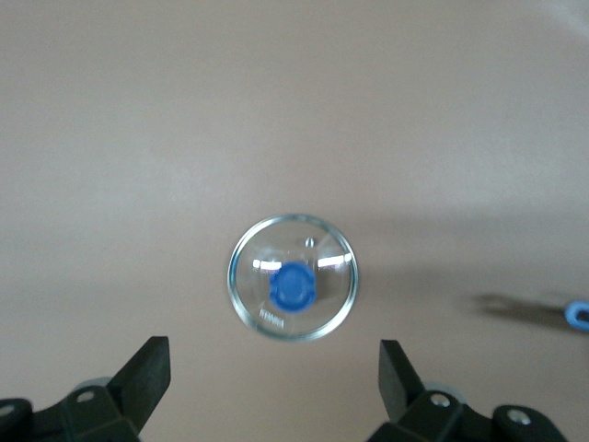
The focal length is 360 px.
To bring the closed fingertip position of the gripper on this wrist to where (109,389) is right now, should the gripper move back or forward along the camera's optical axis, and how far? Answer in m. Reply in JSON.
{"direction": "back", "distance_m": 0.051}

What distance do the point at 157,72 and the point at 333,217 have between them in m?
0.301

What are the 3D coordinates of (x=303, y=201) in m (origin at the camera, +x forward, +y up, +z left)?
(0.478, 0.032, -0.008)

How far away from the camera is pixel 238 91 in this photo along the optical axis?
469 mm

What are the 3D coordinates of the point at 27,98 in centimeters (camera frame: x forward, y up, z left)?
(46.6, 16.6, 35.6)

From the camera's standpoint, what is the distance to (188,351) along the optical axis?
1.596ft

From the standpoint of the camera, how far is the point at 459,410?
101mm

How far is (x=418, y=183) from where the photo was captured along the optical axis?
18.84 inches

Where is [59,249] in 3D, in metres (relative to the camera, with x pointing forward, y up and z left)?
(0.477, -0.033, 0.321)

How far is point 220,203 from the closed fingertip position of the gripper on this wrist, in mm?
338

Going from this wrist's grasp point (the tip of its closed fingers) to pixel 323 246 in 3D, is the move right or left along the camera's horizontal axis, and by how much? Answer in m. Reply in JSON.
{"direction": "right", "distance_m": 0.045}

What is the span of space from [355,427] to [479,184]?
37.6 cm

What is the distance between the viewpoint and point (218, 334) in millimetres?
486

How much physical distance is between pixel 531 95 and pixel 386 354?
0.492 meters

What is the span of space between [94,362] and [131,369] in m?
0.450

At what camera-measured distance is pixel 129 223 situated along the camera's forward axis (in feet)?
1.563

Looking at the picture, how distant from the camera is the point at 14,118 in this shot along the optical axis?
467mm

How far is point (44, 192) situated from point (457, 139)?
55.8 centimetres

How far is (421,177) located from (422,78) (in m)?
0.130

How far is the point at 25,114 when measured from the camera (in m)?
0.467

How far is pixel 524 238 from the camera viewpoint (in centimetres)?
48.4

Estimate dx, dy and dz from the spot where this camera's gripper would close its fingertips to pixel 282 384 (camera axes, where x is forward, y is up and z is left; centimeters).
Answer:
(32.6, -15.8, 1.0)
